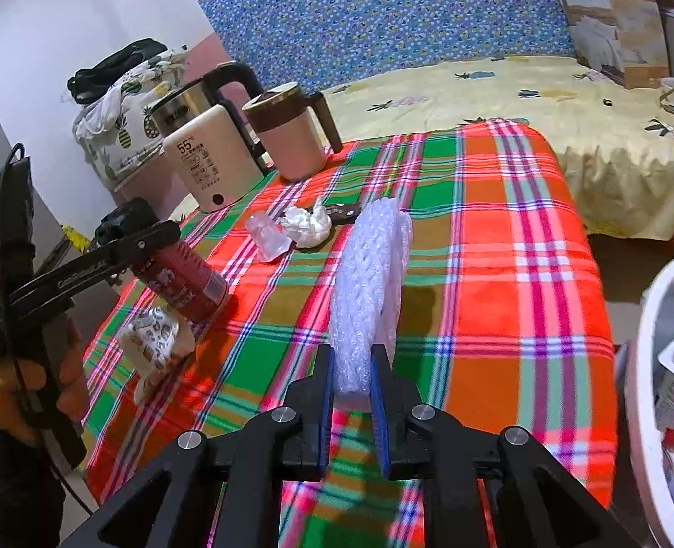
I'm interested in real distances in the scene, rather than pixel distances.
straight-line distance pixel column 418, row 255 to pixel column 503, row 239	6.9 centimetres.
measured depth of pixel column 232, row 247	35.7 centimetres.
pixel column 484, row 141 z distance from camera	32.5 centimetres.
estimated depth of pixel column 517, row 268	18.6 centimetres.
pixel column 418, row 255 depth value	23.1 centimetres.
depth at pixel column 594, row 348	12.5 centimetres.
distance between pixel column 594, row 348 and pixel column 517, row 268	8.0 centimetres.
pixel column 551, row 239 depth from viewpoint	18.9 centimetres.
